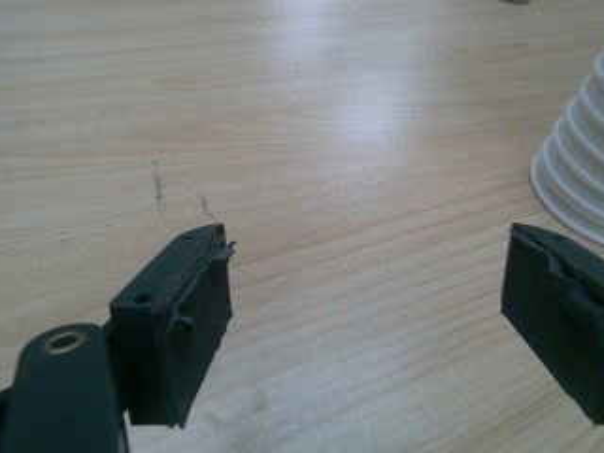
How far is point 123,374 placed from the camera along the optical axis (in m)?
0.070

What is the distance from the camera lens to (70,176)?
212 millimetres

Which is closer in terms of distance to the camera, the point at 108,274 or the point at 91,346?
the point at 91,346

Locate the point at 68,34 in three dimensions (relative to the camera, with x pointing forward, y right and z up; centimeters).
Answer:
(30.4, -16.8, 13.9)

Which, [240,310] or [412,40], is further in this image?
[412,40]

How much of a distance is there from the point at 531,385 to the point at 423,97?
20.4 centimetres

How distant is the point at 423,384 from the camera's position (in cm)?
15.5

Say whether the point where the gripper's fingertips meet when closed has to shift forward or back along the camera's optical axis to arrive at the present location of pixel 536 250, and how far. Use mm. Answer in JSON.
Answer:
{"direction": "back", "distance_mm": 28}

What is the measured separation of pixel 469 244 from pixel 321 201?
78mm

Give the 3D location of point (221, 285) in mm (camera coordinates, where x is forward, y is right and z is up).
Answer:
(95, -18, -14)

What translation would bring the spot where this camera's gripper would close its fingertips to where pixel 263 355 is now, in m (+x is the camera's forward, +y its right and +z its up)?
(0.046, -0.031, -0.042)

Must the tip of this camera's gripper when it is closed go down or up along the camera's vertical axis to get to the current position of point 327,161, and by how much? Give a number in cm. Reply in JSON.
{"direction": "up", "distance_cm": 4.5}

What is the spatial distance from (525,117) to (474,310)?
17.6 cm

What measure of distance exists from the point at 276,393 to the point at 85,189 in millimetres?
138

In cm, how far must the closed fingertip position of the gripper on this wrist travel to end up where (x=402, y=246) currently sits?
9.2

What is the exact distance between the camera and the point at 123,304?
6.7cm

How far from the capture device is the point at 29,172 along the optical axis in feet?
0.696

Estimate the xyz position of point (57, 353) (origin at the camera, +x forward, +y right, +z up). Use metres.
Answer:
(0.063, -0.036, -0.019)

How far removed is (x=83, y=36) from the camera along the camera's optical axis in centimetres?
30.4

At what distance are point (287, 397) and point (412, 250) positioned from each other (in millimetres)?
91

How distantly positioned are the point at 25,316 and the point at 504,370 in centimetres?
18.9

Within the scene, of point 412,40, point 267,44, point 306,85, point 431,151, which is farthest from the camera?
point 412,40

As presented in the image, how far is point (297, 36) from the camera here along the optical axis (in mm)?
332

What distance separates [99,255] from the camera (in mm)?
182

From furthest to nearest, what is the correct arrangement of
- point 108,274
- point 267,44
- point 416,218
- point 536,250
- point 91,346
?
point 267,44 > point 416,218 > point 108,274 > point 536,250 > point 91,346

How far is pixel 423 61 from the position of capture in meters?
0.323

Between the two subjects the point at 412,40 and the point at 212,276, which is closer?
the point at 212,276
